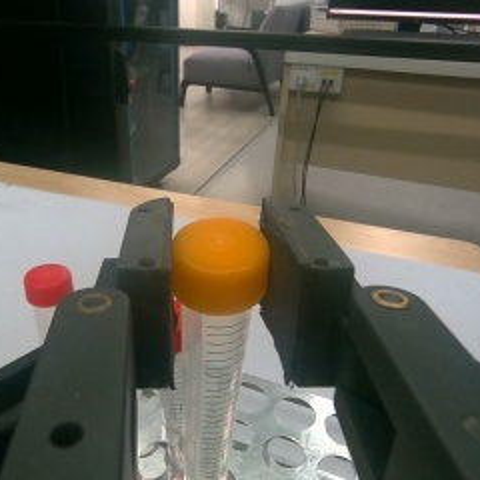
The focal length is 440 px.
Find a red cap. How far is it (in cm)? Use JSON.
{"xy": [49, 285], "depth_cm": 19.0}
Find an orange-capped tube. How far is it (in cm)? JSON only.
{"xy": [217, 289], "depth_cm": 9.1}
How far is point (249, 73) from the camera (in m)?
3.36
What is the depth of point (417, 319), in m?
0.07
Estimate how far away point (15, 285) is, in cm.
40.9
